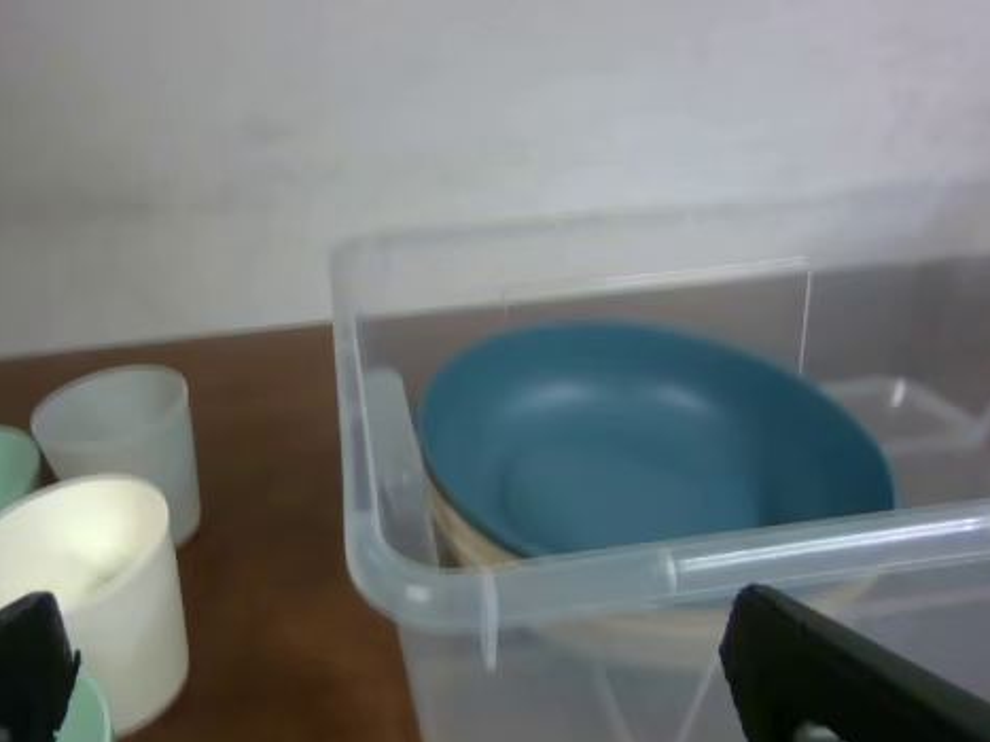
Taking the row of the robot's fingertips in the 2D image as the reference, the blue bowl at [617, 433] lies above it.
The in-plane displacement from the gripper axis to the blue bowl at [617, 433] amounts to 4.6 inches to the right and 4.7 inches down.
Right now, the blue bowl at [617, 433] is 12.1 inches from the gripper tips.
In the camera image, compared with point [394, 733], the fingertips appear higher.
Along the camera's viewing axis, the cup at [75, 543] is 11.6 inches out.
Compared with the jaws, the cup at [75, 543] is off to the left.
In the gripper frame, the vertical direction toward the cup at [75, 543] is down.
